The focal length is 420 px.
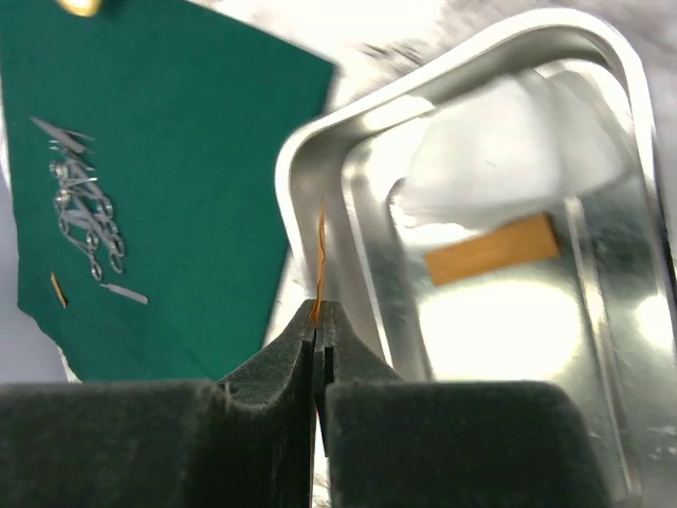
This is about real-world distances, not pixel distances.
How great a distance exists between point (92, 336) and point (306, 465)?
0.642 metres

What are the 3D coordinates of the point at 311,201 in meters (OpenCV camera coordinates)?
(-0.016, -0.030, 0.228)

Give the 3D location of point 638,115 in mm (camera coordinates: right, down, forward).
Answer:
(84, -39, 115)

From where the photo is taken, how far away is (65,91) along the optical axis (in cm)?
47.2

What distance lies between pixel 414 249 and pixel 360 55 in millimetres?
107

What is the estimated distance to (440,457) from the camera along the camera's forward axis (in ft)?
0.101

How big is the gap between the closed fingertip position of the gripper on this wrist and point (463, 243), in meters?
0.086

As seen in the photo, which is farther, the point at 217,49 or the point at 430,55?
the point at 217,49

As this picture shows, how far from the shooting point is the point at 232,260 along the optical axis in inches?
13.16

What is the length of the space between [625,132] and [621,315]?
0.237ft

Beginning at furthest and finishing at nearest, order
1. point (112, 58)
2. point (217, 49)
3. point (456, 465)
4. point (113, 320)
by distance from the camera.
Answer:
point (113, 320) → point (112, 58) → point (217, 49) → point (456, 465)

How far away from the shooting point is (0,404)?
0.033 m

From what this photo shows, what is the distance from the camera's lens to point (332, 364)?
8.7cm

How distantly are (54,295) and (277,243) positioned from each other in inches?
22.86

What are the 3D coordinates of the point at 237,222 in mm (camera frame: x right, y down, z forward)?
(-79, -25, 318)

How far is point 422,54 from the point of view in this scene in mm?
199

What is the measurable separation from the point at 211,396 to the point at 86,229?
58.7 centimetres

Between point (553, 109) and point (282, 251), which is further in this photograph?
point (282, 251)

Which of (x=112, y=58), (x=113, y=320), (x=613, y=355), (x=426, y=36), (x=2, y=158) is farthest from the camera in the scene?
(x=2, y=158)

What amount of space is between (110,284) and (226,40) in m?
0.358

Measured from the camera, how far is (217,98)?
0.302m

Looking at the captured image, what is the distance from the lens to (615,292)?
0.550ft

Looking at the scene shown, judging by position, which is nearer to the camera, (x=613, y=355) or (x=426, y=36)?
(x=613, y=355)

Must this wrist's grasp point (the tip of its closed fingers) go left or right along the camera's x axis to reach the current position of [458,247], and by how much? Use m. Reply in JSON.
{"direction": "right", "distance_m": 0.064}

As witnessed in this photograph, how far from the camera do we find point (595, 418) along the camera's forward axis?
183 millimetres

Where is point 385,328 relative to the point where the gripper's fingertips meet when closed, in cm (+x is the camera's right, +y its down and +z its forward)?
(3.4, 2.5, 10.1)

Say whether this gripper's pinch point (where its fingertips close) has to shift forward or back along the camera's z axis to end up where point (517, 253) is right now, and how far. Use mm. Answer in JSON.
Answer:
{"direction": "forward", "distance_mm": 35}
